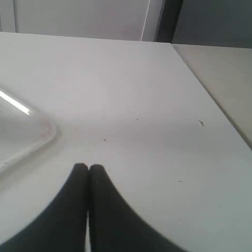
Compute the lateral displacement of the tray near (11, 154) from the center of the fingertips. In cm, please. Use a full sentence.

In the left-right direction, the tray near (11, 154) is displaced from the claw by 9.7 cm to the left.

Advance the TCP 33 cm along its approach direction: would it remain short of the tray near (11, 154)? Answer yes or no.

No

